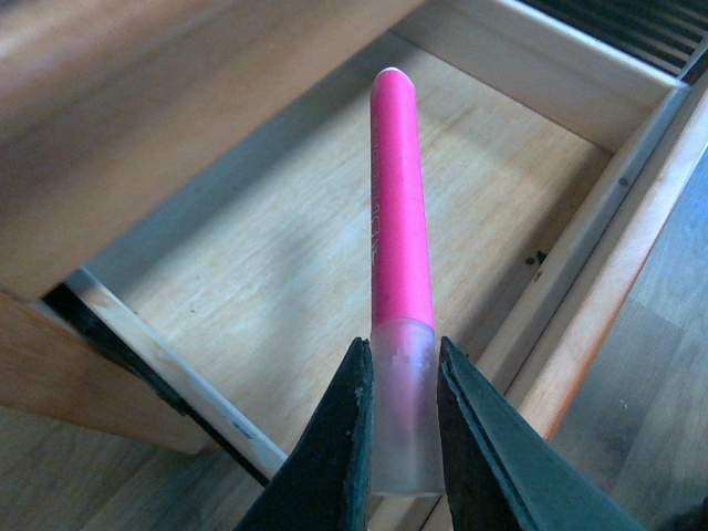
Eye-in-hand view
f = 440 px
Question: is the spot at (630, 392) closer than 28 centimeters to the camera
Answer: no

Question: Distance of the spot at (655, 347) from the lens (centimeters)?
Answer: 61.7 centimeters

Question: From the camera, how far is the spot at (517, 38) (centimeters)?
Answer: 35.1 centimeters

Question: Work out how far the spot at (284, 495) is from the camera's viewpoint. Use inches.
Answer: 2.5 inches

